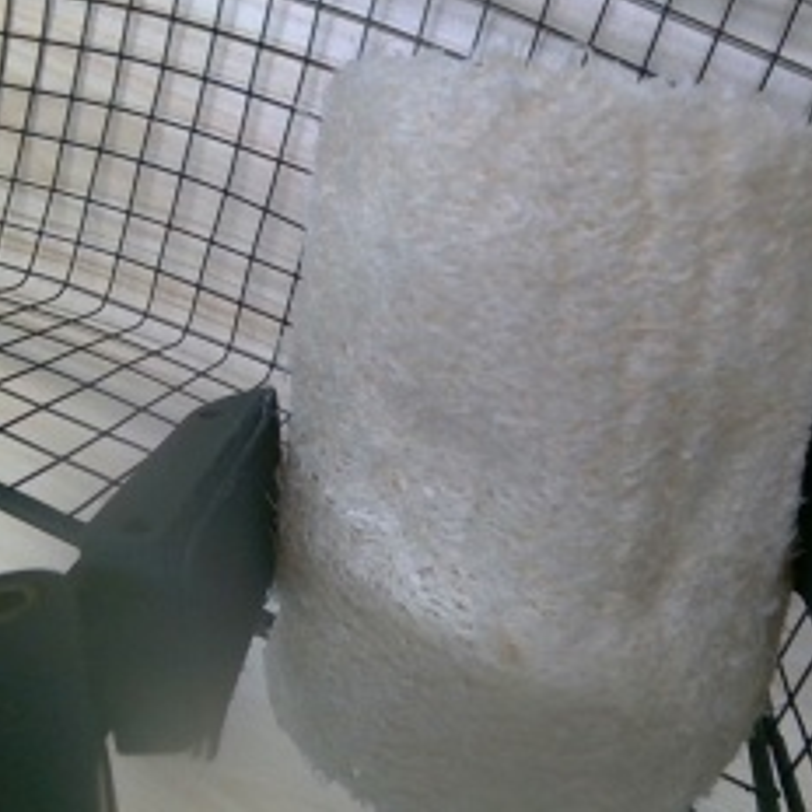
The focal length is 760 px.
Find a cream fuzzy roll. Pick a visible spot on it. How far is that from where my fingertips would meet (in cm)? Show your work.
Where the fingertips would meet: pixel (517, 435), depth ≈ 11.2 cm
Cream fuzzy roll: pixel (558, 306), depth ≈ 6.8 cm
Forward = object depth − fingertip depth = 6.8 − 11.2 = -4.4 cm
Right of the fingertips ≈ 0.0 cm
Down from the fingertips ≈ -1.4 cm
Distance = √(forward² + right² + down²) = √((-4.4)² + 0.0² + (-1.4)²) = 4.6 cm
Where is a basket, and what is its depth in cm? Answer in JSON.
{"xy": [19, 138], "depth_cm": 21.2}
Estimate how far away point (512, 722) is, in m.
0.077
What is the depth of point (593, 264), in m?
0.067
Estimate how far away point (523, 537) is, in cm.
7.3
